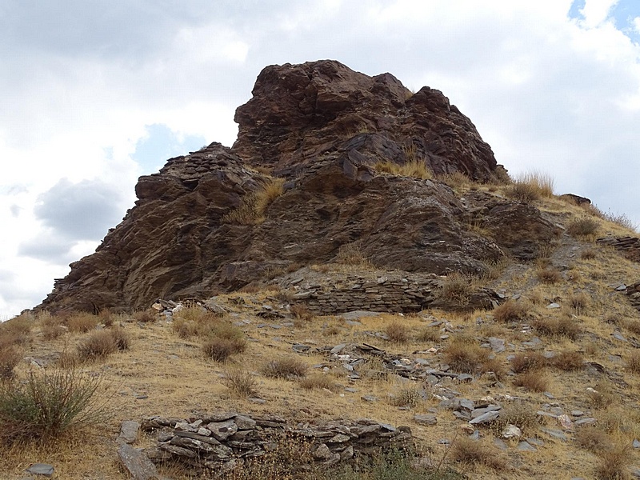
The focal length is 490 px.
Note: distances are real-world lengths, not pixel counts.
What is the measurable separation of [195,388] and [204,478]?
214 centimetres

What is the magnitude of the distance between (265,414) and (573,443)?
4340 mm

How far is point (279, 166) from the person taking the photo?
76.5ft

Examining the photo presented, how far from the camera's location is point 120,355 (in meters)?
8.01

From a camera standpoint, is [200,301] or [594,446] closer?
[594,446]

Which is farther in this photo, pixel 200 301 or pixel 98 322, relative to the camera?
pixel 200 301

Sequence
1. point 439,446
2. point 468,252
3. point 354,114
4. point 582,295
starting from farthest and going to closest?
point 354,114 > point 468,252 > point 582,295 > point 439,446

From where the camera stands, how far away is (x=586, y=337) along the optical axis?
11070 mm

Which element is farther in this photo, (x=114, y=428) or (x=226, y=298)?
(x=226, y=298)

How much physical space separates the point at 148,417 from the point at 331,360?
15.5 ft

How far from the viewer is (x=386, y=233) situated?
16.0 metres

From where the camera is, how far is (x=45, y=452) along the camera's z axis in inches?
175

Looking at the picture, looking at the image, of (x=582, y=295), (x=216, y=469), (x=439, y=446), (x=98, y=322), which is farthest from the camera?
(x=582, y=295)

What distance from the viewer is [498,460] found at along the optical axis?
5922 mm

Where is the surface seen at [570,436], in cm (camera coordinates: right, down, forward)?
(358, 281, 697)

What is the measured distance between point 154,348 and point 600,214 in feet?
66.9

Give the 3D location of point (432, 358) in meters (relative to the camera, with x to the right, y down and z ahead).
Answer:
(2.32, 2.43, 10.04)

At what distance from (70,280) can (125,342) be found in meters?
12.3

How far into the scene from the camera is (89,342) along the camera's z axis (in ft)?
26.4

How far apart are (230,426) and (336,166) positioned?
13.6 metres

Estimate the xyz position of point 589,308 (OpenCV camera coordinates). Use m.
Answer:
(7.06, 1.79, 12.77)

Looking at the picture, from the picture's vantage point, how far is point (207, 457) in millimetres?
4781

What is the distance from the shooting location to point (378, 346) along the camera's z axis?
10891mm
